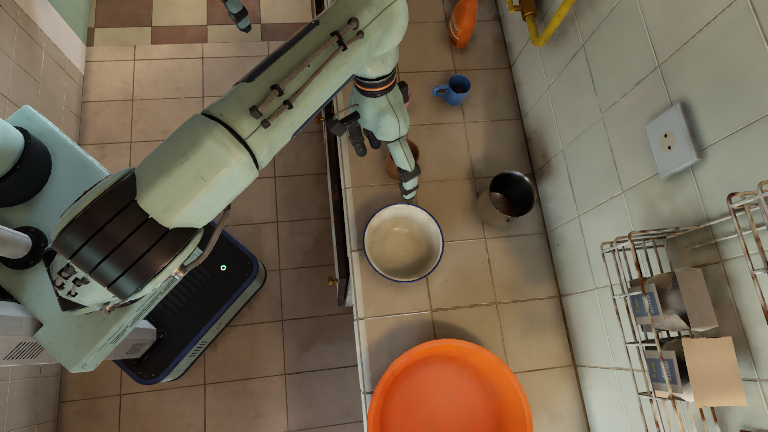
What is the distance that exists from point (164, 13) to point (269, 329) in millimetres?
1568

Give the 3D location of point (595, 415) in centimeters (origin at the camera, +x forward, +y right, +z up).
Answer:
(91.8, 43.5, -41.0)

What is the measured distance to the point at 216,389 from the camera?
5.547 feet

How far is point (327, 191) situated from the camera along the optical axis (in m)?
1.955

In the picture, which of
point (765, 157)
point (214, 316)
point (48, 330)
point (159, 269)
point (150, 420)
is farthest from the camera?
point (150, 420)

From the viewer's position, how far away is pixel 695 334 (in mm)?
646

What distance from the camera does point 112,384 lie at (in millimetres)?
1659

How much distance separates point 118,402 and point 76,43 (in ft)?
4.975

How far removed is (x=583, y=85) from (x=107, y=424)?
1.880m

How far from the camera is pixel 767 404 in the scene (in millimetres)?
547

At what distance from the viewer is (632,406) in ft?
2.621

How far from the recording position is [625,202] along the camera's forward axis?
774mm

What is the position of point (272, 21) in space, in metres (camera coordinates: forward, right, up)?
(2.167, -0.542, 0.945)

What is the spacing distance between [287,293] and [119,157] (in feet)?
3.054

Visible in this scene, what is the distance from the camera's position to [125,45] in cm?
205.1

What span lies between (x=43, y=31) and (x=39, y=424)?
143.6cm

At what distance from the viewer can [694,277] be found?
0.562 metres

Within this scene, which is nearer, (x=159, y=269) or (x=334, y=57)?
(x=159, y=269)

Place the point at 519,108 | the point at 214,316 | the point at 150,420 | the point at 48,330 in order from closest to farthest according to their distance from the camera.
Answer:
the point at 48,330, the point at 519,108, the point at 214,316, the point at 150,420

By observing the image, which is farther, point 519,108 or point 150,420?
point 150,420

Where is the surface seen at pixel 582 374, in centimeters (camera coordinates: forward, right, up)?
(95.4, 42.4, -33.9)

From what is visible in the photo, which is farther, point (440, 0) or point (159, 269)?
point (440, 0)

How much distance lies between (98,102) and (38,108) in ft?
1.085
